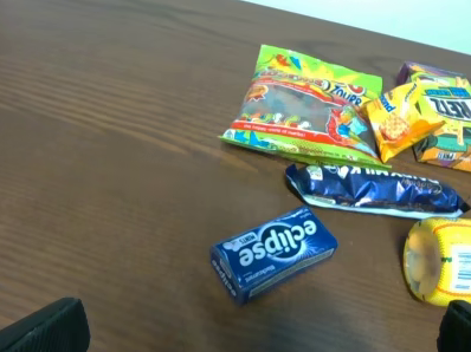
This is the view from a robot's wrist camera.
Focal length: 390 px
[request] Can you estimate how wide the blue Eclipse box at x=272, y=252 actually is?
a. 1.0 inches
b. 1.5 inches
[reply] b.
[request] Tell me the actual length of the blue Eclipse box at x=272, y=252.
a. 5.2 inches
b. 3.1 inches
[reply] b.
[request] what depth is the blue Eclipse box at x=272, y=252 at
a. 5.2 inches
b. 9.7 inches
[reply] b.
